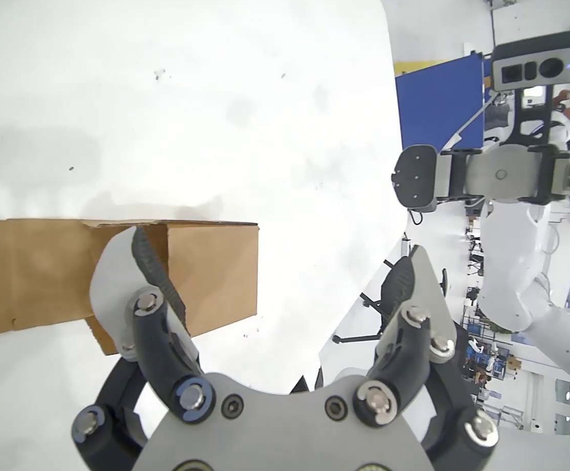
As for the spot at pixel x=400, y=95 and the spot at pixel x=24, y=186, the farther away is the spot at pixel x=400, y=95.
Along the camera's viewing axis, the carton @ x=214, y=272 is 18.1 cm out.
For the spot at pixel x=404, y=104 versus the spot at pixel x=36, y=347, the deeper object is the spot at pixel x=404, y=104.
The depth of the spot at pixel x=57, y=169 is 16.8 cm.
As the crow flies, the carton @ x=214, y=272 to the spot at pixel x=214, y=42 is 24.6 cm.
The distance from the camera to the spot at pixel x=223, y=252 is 18.5 cm.
The picture puts the spot at pixel x=214, y=42 at a depth of 25.4 cm.
